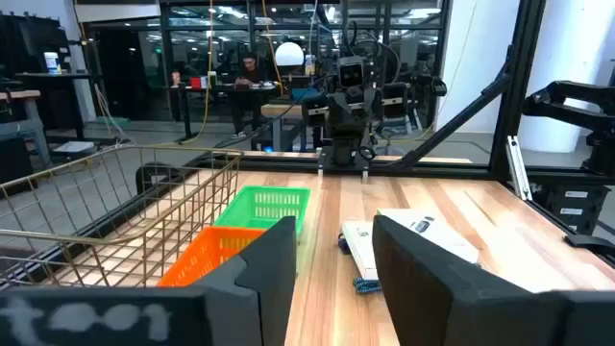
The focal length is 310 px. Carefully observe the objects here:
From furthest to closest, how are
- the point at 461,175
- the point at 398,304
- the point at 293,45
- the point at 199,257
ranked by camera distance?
the point at 293,45, the point at 461,175, the point at 199,257, the point at 398,304

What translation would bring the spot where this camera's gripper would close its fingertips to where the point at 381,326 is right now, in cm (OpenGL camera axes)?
(6.3, -13.4, -20.6)

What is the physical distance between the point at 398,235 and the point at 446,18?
4592 mm

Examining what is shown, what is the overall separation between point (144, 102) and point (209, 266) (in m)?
5.093

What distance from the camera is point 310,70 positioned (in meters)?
2.755

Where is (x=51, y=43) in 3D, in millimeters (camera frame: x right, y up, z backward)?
(-3023, 1549, -3604)

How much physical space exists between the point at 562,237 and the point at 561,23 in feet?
14.891

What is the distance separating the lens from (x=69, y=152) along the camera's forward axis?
3.447 m

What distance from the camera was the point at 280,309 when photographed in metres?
0.075

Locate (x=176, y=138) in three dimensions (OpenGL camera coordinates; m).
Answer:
(-1.838, 0.513, -4.274)

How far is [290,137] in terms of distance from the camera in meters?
2.513

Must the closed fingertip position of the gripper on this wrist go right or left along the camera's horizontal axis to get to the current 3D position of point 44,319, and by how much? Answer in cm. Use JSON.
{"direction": "left", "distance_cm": 4.0}

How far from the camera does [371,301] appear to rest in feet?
1.149

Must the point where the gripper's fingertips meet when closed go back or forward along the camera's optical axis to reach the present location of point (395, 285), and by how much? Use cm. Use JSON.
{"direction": "back", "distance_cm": 2.4}

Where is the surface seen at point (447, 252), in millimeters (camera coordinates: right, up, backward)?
(34, -19, -76)

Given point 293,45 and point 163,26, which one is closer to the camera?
point 293,45

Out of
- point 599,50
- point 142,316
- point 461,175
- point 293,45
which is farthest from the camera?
point 599,50

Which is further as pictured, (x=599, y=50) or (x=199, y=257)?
(x=599, y=50)

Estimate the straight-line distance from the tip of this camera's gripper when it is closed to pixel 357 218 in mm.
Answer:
447

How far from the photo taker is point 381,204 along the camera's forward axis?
0.602 m

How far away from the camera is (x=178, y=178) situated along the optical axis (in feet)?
2.239

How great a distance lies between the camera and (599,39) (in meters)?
3.610

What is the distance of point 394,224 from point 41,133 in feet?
13.666

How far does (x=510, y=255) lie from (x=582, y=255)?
0.345ft

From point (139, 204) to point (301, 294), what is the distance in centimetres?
36.7

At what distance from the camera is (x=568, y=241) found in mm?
471

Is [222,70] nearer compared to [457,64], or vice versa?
[457,64]
